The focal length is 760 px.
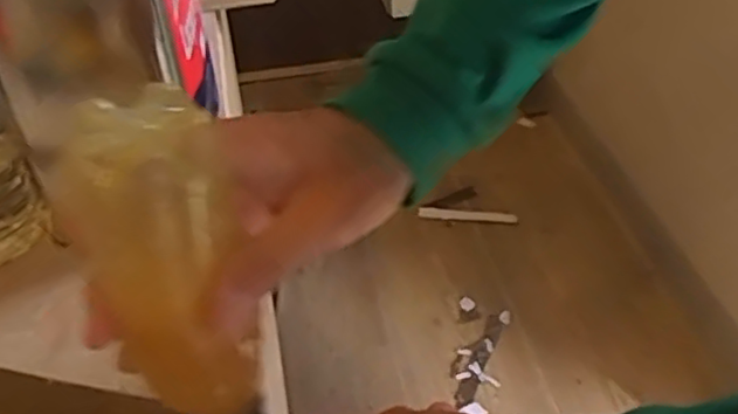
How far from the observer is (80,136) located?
0.235 m

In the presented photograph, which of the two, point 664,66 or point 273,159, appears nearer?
point 273,159

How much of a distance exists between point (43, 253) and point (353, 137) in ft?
0.821

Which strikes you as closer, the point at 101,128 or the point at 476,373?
the point at 101,128

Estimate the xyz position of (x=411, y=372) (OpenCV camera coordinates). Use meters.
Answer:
(0.065, 0.251, 1.179)

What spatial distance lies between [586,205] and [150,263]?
1.155 metres

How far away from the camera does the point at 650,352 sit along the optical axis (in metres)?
1.139

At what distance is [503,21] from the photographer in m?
0.341

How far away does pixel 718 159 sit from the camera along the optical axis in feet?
2.969

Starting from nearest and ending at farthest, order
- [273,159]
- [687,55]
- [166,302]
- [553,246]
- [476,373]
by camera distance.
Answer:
[166,302]
[273,159]
[687,55]
[476,373]
[553,246]

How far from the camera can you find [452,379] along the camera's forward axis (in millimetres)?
1167

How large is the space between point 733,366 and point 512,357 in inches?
12.17

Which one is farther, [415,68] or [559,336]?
[559,336]

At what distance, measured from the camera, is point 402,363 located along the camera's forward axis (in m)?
1.184

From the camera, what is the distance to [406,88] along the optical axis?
0.336 m

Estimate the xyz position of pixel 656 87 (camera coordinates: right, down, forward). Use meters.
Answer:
(0.360, -0.151, 0.937)

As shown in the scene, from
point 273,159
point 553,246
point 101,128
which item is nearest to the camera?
point 101,128

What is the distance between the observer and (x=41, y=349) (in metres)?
0.409

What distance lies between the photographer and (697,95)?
91.3cm

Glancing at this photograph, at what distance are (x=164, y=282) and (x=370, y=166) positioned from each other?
99 millimetres

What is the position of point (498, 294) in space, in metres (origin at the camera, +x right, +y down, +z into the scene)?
(0.215, 0.142, 1.263)

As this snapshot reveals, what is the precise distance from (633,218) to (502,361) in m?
0.359

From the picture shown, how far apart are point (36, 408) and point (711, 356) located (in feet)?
3.198
